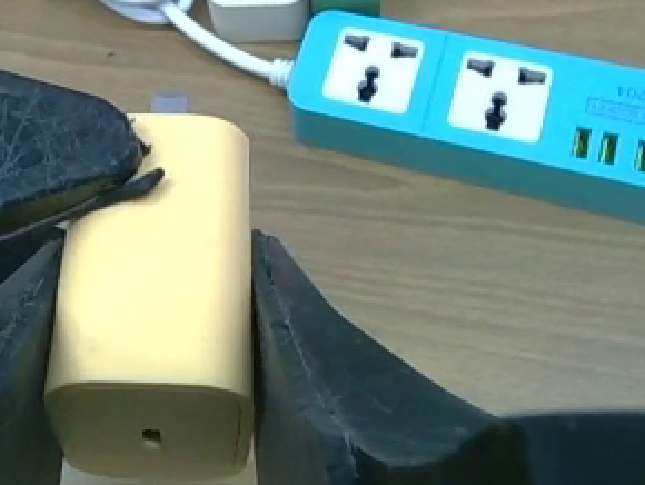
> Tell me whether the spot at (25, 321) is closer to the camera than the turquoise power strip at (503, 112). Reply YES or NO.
YES
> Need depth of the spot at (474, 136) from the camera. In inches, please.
13.4 inches
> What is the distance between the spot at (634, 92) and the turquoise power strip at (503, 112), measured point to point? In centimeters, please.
4.8 centimeters
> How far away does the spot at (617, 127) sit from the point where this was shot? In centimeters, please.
34.0 centimeters
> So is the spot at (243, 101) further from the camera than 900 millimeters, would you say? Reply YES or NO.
NO
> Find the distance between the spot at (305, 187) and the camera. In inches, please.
14.5 inches
